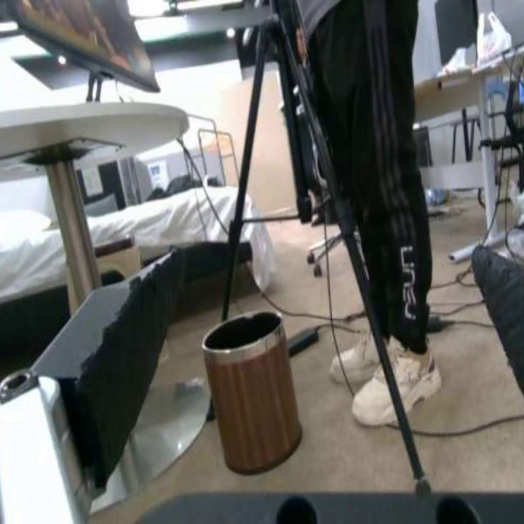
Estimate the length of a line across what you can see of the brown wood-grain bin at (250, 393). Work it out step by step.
Physical size ≈ 20.2 cm
Endpoints: (212, 400), (293, 386)
Size in the image = √((293 − 212)² + (400 − 386)²) = 82 px
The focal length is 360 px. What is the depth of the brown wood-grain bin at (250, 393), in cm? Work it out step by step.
Distance = focal length × physical size ÷ size in the image = 360 × 20.2 ÷ 82 = 88.7 cm
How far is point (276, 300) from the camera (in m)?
1.953
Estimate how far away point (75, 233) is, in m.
0.972
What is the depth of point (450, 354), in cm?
108.8
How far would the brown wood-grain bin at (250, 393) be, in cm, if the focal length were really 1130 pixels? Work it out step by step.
Distance = focal length × physical size ÷ size in the image = 1130 × 20.2 ÷ 82 = 278.4 cm
